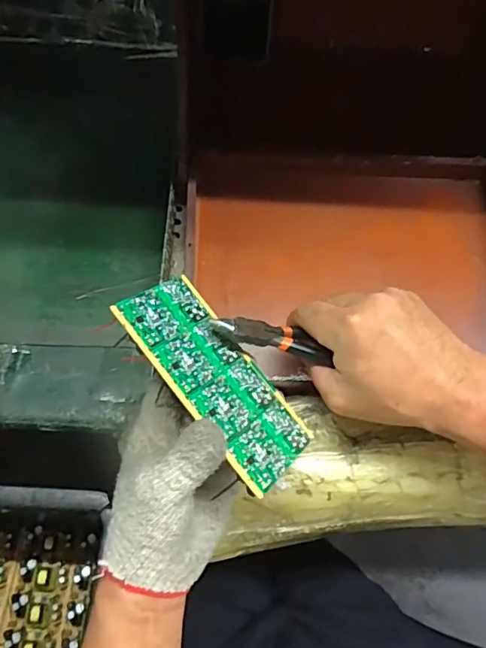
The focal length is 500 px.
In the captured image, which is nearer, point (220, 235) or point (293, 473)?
point (293, 473)

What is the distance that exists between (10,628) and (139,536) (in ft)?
1.449

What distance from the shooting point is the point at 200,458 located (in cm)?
29.3

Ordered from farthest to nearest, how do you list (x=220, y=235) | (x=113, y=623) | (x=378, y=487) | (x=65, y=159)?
(x=65, y=159) → (x=220, y=235) → (x=378, y=487) → (x=113, y=623)

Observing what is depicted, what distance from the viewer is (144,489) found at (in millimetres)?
301

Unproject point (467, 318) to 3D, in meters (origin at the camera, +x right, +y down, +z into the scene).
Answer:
(0.219, -0.006, 0.485)

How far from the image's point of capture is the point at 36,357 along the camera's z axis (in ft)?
1.514

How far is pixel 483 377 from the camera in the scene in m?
0.322

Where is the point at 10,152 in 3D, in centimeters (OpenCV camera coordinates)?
(-25.9, -19.0, 55.2)

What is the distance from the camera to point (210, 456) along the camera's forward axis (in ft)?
0.960

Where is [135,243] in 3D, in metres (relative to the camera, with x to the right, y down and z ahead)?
(-0.114, -0.085, 0.526)

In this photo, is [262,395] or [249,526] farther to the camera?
[249,526]

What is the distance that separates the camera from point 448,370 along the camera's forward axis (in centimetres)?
32.5

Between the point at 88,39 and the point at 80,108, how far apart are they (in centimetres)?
13.2

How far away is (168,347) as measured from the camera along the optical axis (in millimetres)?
328

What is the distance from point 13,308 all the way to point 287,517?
320 millimetres

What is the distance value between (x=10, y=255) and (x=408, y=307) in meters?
0.393

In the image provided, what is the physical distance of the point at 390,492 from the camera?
1.274ft

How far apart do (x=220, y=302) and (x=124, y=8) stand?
51.1 cm

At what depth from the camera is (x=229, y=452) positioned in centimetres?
30.7

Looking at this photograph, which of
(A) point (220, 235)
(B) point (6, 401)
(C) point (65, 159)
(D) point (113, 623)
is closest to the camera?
(D) point (113, 623)

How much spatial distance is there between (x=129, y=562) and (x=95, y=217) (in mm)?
362

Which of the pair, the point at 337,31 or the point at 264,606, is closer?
the point at 264,606
